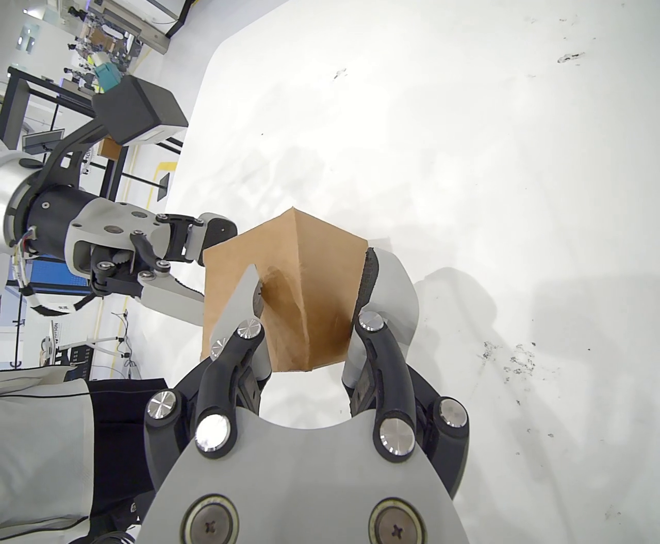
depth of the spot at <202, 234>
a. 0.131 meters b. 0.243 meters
b.
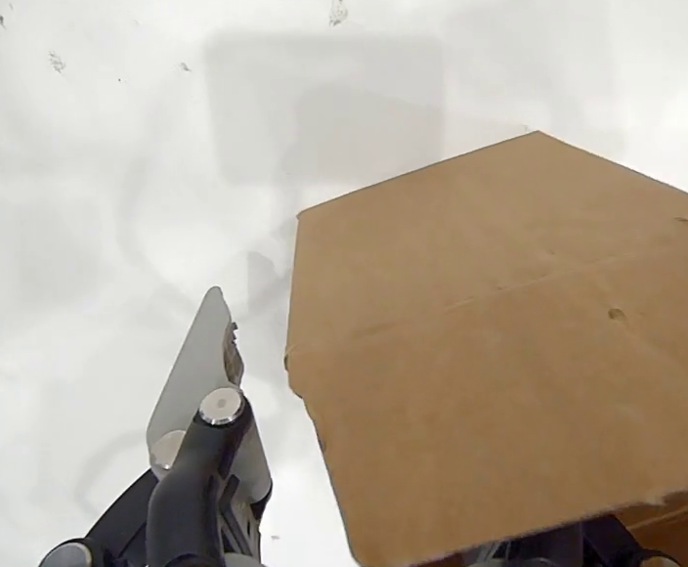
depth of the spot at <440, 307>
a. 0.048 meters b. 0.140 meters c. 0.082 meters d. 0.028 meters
c.
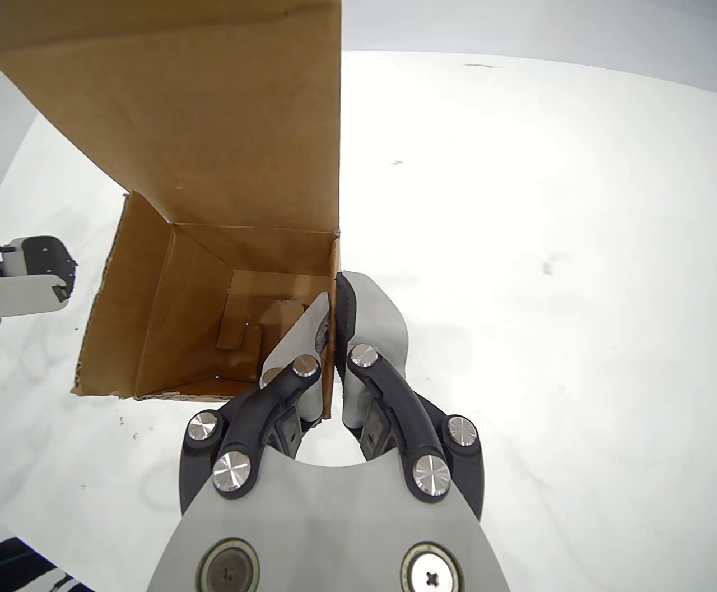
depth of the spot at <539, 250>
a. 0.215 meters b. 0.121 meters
a.
